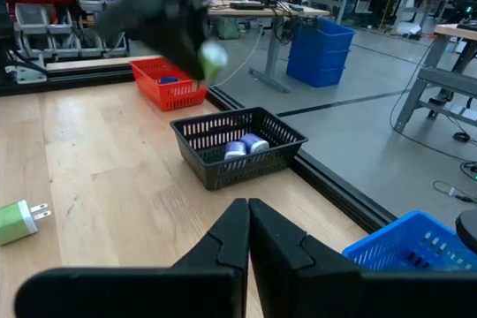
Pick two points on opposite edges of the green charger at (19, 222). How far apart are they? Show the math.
Real size: about 3.3 cm
Edge pixels: (12, 203), (24, 236)
Size in the image = sqrt((24 - 12)^2 + (236 - 203)^2) = 35 px
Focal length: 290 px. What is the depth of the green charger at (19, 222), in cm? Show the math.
Distance from the camera = focal length * real size / size in the image = 290 * 3.3 / 35 = 27.3 cm
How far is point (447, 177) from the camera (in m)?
1.73
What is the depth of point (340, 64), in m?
2.81
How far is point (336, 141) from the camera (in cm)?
199.7
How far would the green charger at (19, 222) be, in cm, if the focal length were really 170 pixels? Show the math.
Distance from the camera = focal length * real size / size in the image = 170 * 3.3 / 35 = 16.0 cm
